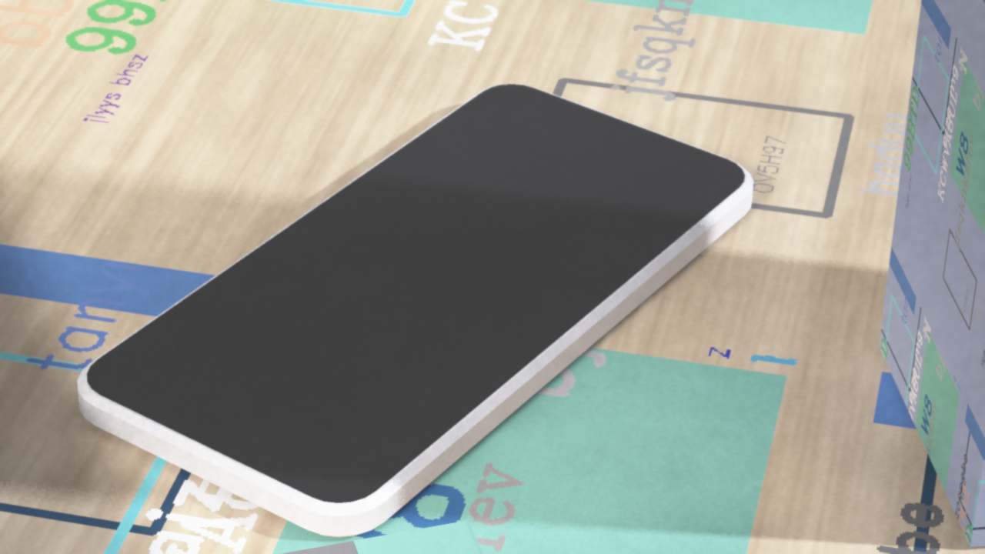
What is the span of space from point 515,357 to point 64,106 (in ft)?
0.513

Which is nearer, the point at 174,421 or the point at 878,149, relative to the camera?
the point at 174,421

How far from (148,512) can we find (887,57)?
0.247 meters

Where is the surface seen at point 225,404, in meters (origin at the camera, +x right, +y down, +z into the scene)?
(-0.053, 0.025, 0.516)

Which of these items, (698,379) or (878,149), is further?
(878,149)

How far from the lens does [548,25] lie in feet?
2.178

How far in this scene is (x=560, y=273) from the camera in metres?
0.556

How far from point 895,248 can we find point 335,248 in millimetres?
121

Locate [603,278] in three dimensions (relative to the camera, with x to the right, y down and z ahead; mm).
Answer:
(24, 0, 554)

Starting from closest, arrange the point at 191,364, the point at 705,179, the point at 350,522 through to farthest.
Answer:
the point at 350,522 < the point at 191,364 < the point at 705,179

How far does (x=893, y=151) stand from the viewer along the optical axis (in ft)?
2.019

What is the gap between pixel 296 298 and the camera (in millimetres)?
547

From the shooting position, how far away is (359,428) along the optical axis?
0.510m

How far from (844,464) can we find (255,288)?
0.427ft

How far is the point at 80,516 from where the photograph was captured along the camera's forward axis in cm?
49.9

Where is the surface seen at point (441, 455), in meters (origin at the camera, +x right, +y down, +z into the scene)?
(-0.010, 0.035, 0.507)

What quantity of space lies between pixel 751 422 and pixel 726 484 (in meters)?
0.021

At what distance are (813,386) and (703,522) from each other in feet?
0.169

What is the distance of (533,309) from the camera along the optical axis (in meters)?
0.545

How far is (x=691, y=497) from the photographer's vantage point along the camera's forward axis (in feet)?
1.663

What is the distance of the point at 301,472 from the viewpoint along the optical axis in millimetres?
498

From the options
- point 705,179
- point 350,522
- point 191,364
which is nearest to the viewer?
point 350,522
